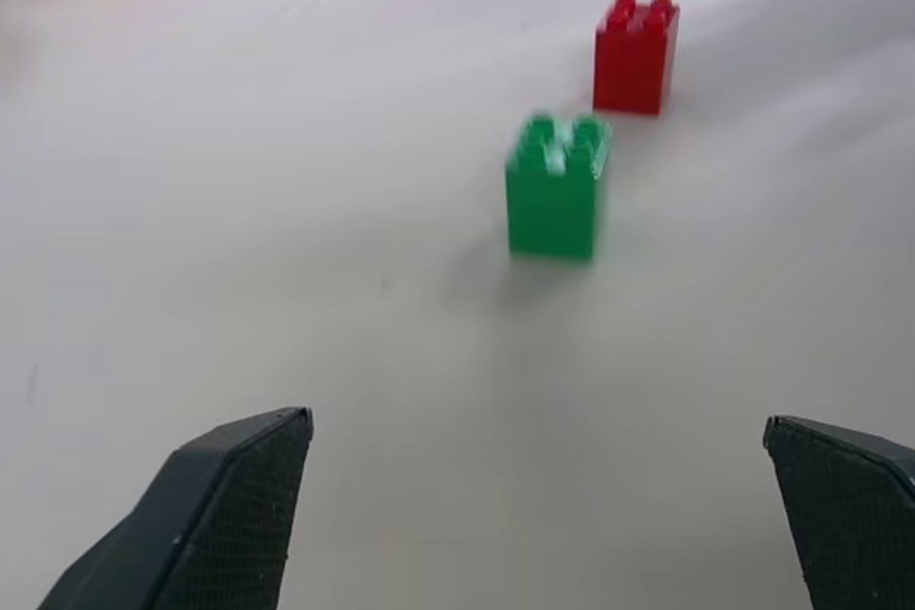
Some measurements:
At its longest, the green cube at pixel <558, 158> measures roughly 5 cm.
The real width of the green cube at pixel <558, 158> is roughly 3 cm.
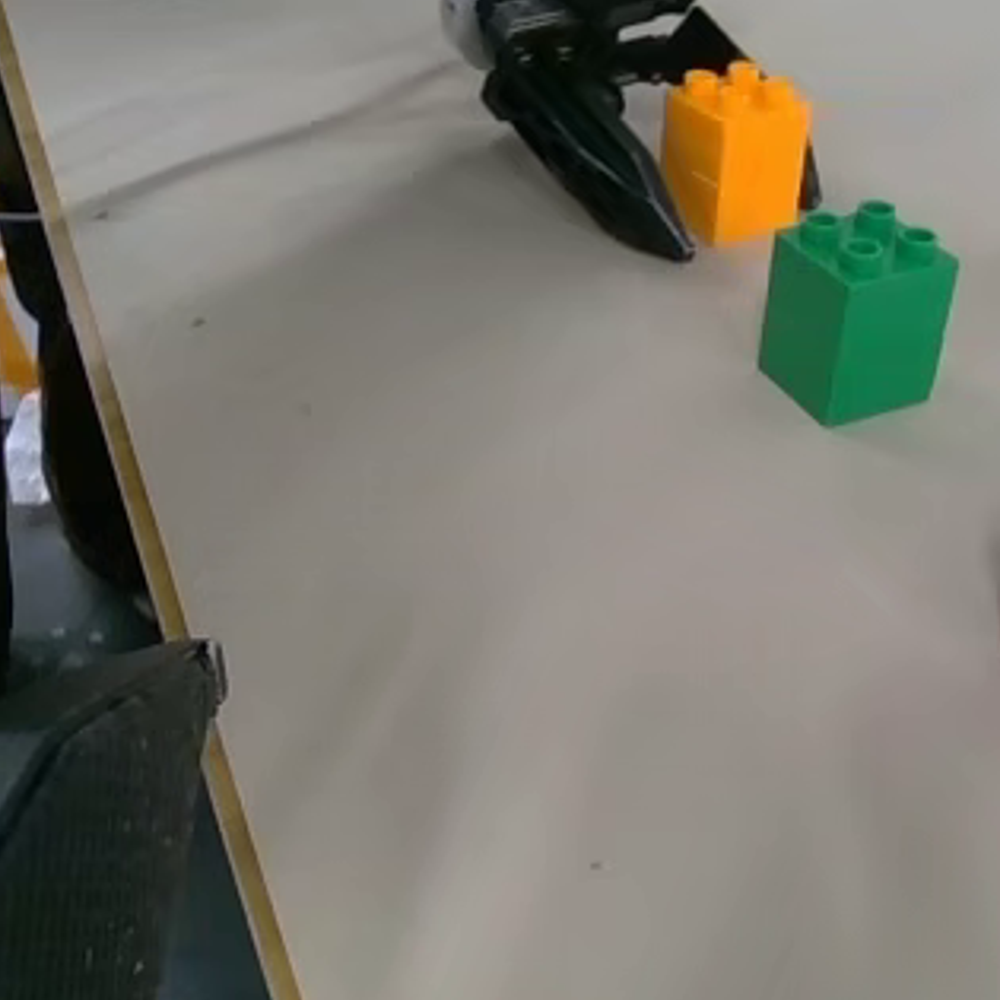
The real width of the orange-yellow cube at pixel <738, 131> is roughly 4 cm.
